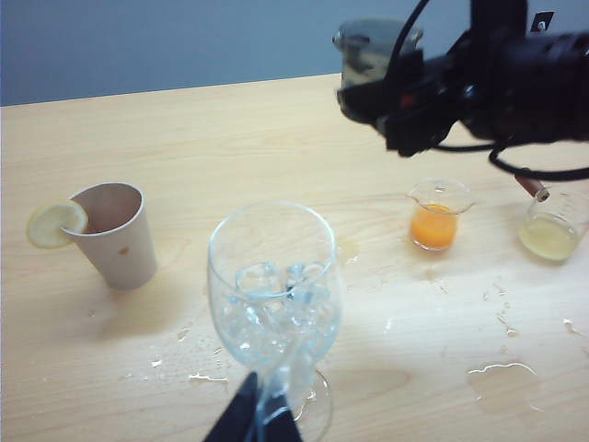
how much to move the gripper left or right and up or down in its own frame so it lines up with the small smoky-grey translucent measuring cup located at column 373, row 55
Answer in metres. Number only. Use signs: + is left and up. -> -0.057, 0.039
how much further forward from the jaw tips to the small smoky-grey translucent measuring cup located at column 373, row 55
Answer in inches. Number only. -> 9.9
